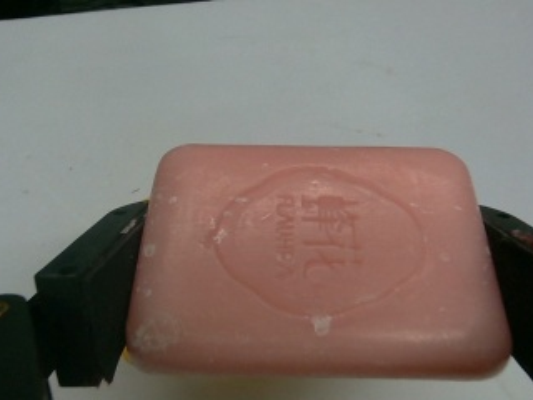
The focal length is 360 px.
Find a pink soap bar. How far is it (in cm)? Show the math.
Pixel: (315, 272)
Opposite edges: (140, 258), (489, 264)
Apparent span = √((489 − 140)² + (264 − 258)²) = 349 px
True span ≈ 7.2 cm
Depth = focal length × true span ÷ apparent span = 360 × 7.2 ÷ 349 = 7.4 cm
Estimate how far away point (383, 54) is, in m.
0.296
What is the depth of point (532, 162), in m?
0.241
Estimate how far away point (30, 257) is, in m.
0.187
